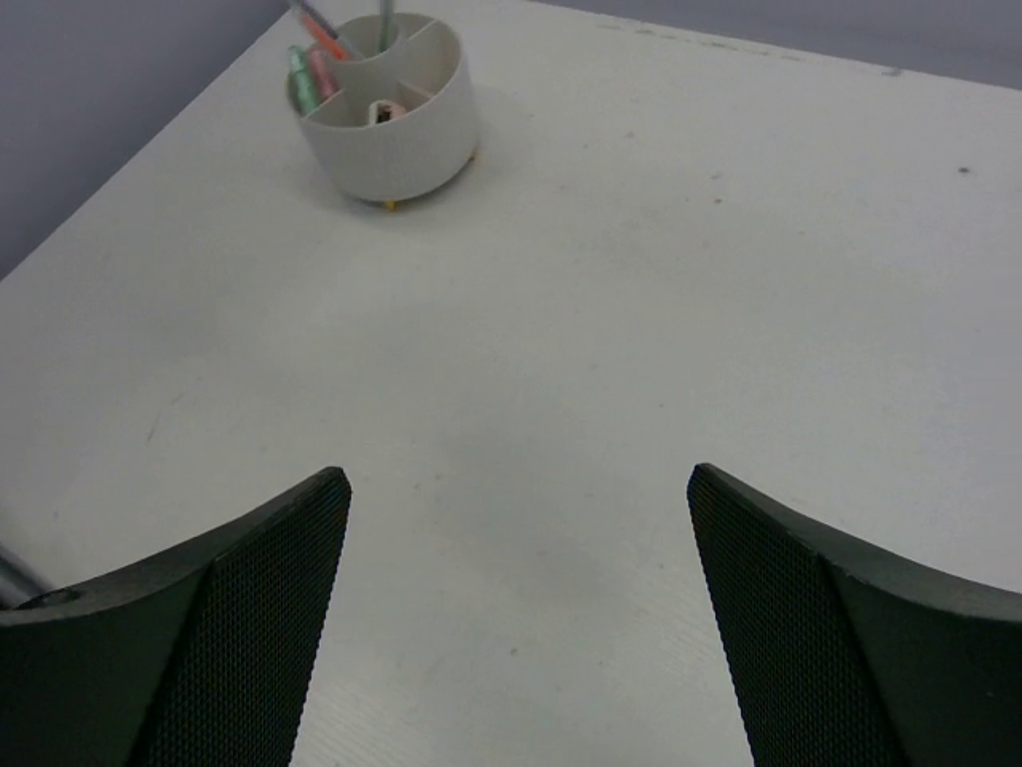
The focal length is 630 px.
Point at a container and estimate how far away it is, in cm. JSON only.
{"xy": [400, 152], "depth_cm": 48.7}
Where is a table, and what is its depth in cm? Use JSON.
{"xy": [516, 475], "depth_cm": 41.4}
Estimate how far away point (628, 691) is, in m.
0.34
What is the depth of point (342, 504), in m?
0.15
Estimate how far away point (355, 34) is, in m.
0.49
